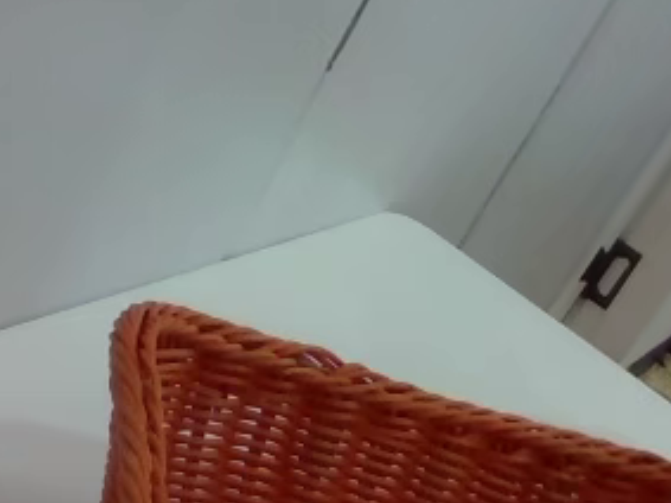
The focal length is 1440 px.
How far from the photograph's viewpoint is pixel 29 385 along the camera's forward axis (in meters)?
0.615

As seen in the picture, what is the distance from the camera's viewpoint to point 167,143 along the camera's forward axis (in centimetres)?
61.8

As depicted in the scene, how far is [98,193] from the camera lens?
1.968 ft

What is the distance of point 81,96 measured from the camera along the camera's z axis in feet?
1.763

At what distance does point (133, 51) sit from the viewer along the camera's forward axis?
0.547 m

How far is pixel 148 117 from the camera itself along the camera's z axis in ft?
1.936

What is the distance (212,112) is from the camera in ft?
2.074

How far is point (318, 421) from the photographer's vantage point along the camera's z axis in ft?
1.826

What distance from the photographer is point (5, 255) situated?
57.4 cm

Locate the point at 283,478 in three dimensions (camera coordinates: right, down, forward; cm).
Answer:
(-2.0, 8.7, 55.9)
